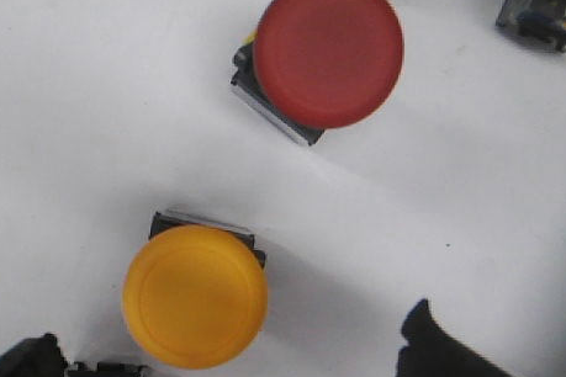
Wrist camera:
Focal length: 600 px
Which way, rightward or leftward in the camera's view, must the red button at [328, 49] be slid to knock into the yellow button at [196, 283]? leftward
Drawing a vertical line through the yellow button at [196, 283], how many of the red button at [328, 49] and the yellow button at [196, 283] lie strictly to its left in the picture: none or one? none
